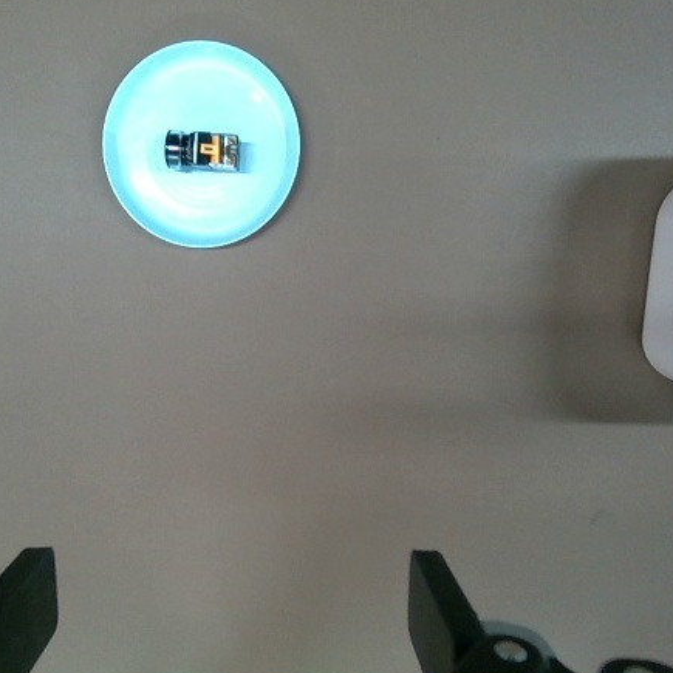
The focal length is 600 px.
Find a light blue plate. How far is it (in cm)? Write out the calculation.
Location: (195, 85)
Endpoints: (201, 40), (201, 246)
Size in pixels = 246 − 40 = 206 px
True size ≈ 18.6 cm
Distance = focal length × true size / size in pixels = 600 × 18.6 / 206 = 54.2 cm
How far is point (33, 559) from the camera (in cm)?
14.1
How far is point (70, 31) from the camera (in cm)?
55.8
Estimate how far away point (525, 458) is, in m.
0.613
